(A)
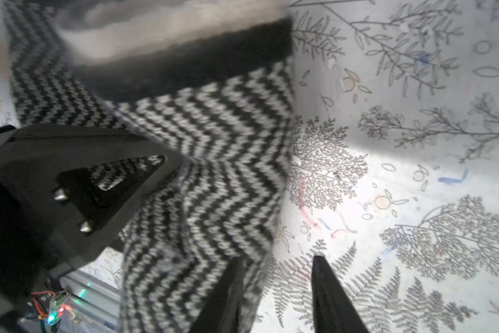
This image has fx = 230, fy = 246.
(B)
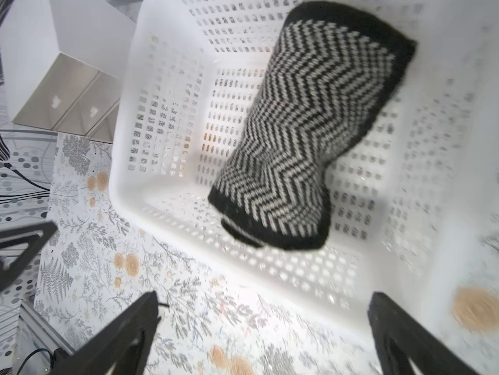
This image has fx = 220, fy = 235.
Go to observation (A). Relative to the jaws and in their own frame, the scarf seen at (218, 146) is 0.03m to the left, 0.04m up and 0.04m forward.
